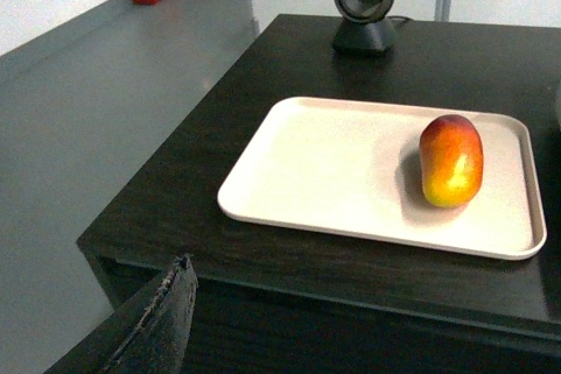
Question: Does the width of the dark red mango exceed 5 inches?
Answer: no

Question: Depth-wise, the dark red mango or the round black barcode scanner: which comes first?
Answer: The dark red mango is closer.

Question: Estimate how far the flat beige tray lies from the dark red mango in the physical scene. Round it.
Answer: They're about 5 inches apart.

Question: distance camera the flat beige tray
Round it.
Answer: 20 inches or so.

